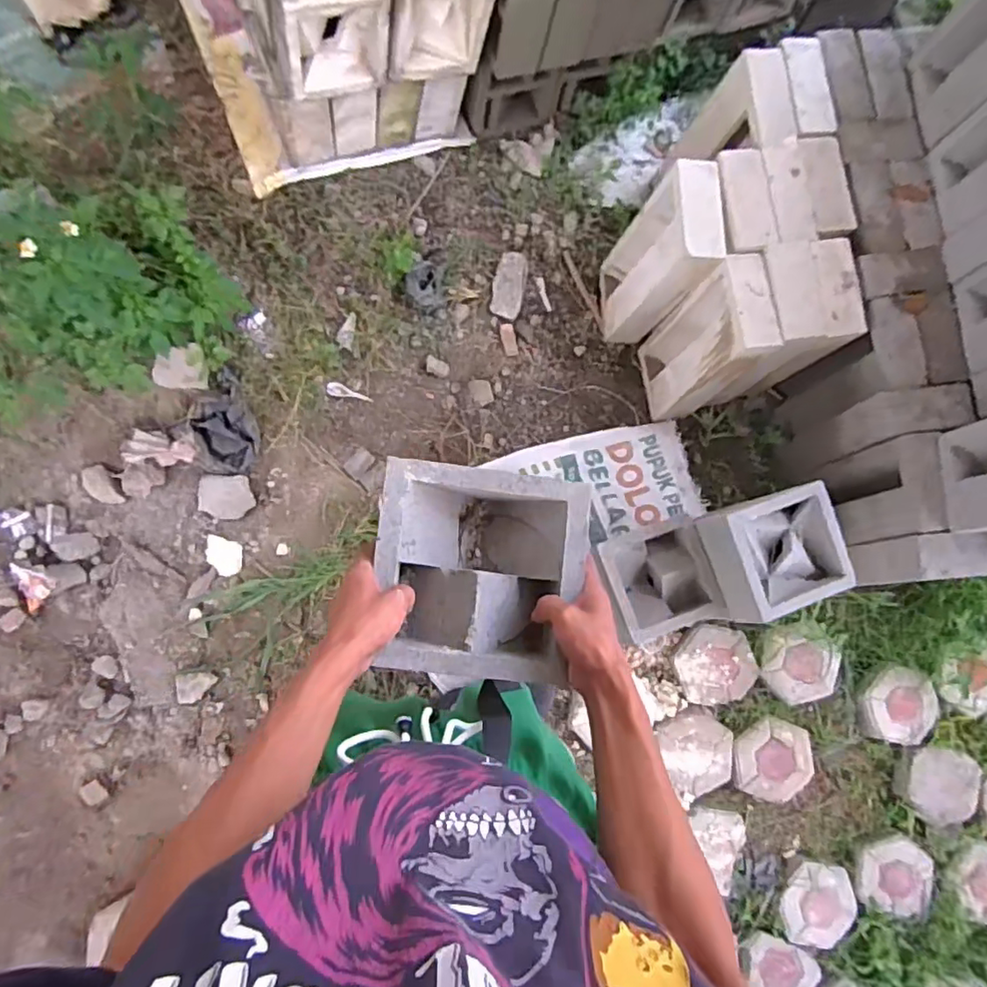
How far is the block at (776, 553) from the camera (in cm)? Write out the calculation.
Edges: (713, 578), (842, 535)
Actual size ≈ 25.1 cm
Size in the image = √((842 − 713)² + (578 − 535)²) = 136 px
Focal length ≈ 600 px
Distance = focal length × actual size ÷ size in the image = 600 × 25.1 ÷ 136 = 110.7 cm
